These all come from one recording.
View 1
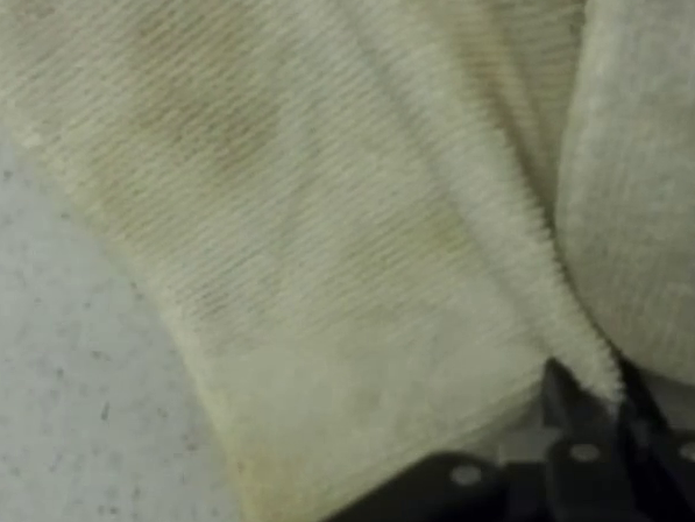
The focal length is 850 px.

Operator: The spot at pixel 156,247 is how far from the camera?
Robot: Approximately 0.180 m.
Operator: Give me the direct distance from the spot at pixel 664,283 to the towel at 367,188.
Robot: It comes to 0.062 m.
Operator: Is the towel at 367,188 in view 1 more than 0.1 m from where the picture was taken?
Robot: yep
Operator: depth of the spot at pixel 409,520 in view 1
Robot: Roughly 0.108 m.
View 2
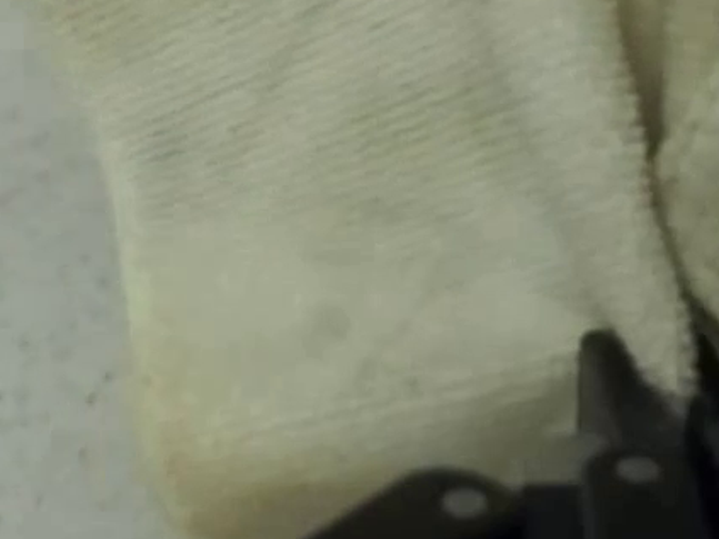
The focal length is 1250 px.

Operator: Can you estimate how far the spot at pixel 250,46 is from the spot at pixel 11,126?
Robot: Approximately 0.047 m.
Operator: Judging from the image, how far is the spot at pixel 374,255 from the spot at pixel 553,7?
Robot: About 0.044 m apart.
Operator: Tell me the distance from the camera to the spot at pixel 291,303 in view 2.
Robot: Its depth is about 0.185 m.
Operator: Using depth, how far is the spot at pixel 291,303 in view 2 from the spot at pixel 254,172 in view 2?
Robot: My estimate is 0.020 m.
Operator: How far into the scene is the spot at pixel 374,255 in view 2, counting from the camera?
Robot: Approximately 0.183 m.
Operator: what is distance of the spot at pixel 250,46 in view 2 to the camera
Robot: Depth: 0.184 m.
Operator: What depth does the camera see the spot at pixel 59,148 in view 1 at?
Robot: Roughly 0.177 m from the viewpoint.
